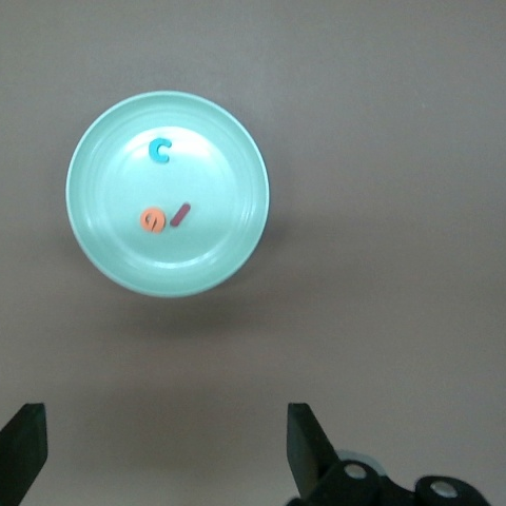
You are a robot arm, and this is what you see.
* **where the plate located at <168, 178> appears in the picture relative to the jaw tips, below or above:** above
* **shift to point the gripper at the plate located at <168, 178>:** 1.6 centimetres to the left, then 11.9 centimetres up
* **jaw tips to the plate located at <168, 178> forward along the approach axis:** 25.9 centimetres
